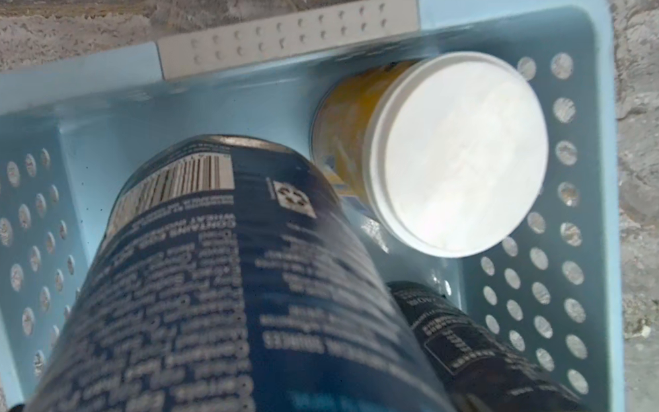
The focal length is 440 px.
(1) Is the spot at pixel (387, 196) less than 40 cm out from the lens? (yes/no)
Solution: Yes
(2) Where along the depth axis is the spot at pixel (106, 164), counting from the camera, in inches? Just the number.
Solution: 7.6
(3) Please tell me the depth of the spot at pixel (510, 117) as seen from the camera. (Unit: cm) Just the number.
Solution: 16.1
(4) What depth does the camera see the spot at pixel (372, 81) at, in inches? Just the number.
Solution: 6.8
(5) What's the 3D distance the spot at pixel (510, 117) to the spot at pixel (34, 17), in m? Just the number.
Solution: 0.193
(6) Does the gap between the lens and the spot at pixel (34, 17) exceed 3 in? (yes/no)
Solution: Yes
